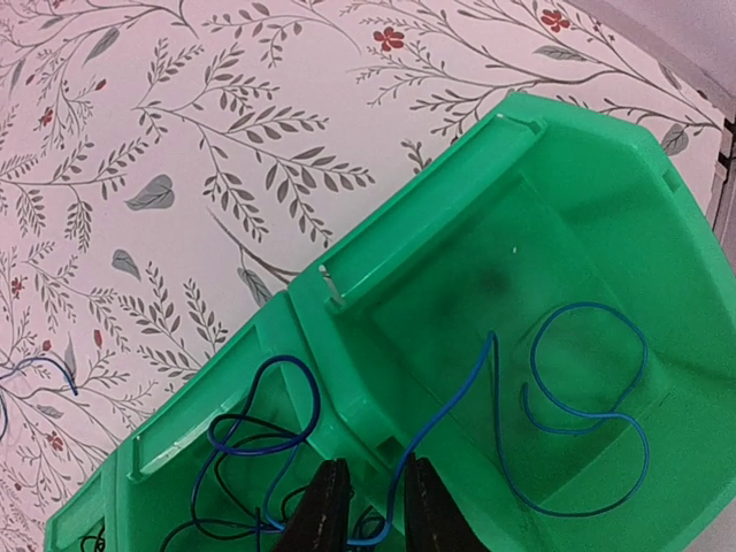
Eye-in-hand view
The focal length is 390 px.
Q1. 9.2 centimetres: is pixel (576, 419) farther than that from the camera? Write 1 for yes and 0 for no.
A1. 1

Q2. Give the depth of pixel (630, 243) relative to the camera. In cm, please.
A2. 12.9 centimetres

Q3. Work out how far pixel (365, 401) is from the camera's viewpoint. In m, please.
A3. 0.096 metres

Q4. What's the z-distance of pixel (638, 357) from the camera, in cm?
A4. 16.6 centimetres

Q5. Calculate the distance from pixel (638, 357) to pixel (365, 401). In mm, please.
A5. 157 millimetres

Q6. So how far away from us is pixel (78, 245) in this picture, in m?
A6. 0.182 metres

